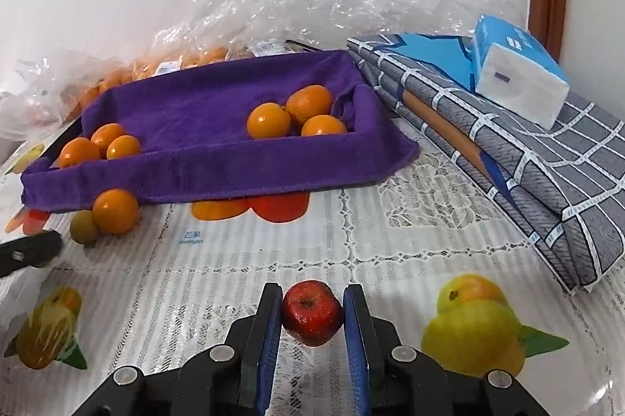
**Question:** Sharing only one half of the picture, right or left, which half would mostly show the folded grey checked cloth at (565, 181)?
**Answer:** right

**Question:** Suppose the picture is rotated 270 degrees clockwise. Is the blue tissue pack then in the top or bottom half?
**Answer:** top

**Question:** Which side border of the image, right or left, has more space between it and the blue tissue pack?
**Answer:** left

